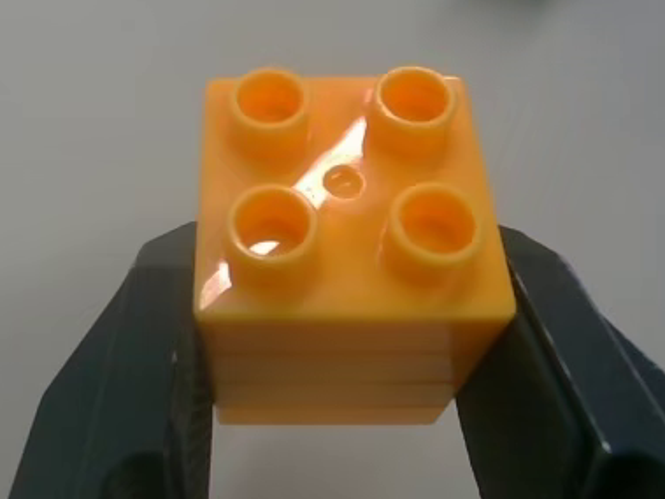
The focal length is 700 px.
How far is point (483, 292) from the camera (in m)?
0.070
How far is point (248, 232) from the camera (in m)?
0.072
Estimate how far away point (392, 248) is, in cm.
6.8
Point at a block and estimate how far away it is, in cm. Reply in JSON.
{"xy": [350, 282], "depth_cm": 7.0}
